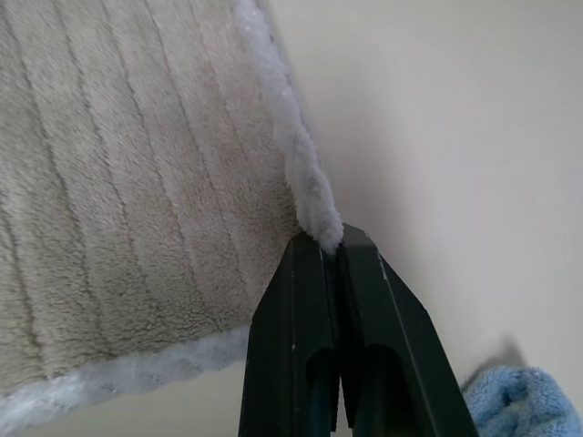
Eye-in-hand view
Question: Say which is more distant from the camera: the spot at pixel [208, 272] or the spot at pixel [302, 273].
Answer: The spot at pixel [208, 272]

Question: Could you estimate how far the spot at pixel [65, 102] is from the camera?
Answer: ~0.093 m

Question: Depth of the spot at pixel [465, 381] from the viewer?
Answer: ~0.149 m

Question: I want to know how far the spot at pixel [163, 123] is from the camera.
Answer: ~0.098 m

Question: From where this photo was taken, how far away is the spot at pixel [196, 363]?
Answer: ~0.085 m

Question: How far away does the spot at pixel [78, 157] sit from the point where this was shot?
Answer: ~0.090 m

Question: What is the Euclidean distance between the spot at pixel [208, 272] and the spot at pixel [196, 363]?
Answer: ~0.022 m

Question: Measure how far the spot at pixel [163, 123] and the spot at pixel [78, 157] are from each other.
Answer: ~0.023 m

